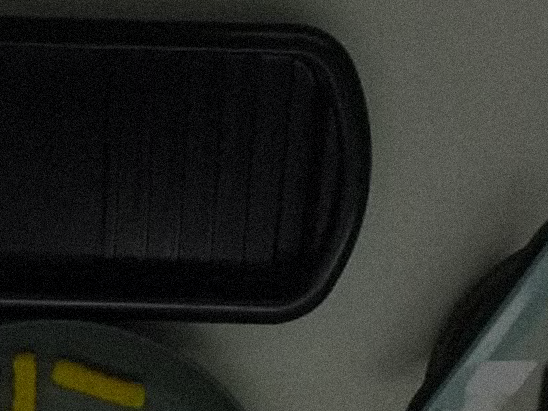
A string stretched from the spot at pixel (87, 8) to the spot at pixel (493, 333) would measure 26.4 cm.
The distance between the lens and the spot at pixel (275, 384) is 57.4 cm.
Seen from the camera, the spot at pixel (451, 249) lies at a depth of 57.1 cm.
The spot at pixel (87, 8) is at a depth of 50.8 cm.
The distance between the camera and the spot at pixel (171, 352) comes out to 52.6 cm.
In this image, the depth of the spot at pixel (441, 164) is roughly 55.9 cm.
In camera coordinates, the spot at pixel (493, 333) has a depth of 53.2 cm.
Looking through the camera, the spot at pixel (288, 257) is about 55.5 cm away.
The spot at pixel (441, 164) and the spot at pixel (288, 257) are 9.4 cm apart.
